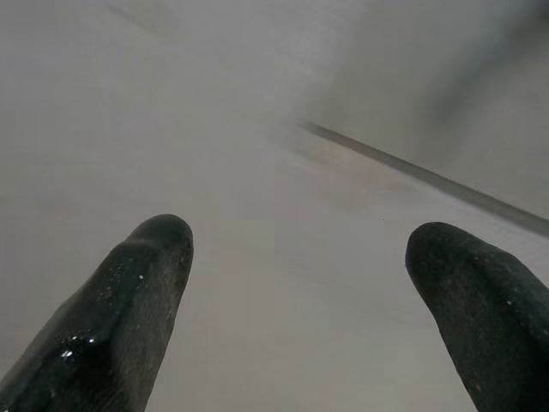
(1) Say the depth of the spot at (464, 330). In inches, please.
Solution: 3.0 in from the camera.
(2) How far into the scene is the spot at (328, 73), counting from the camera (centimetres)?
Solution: It's about 29.1 cm away.
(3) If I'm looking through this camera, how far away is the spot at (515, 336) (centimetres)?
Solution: It's about 6.1 cm away.
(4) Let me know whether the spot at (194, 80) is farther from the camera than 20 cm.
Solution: yes
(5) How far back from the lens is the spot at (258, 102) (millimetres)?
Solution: Around 311 mm.
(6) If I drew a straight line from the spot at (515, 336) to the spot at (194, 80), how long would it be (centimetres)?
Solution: 31.2 cm
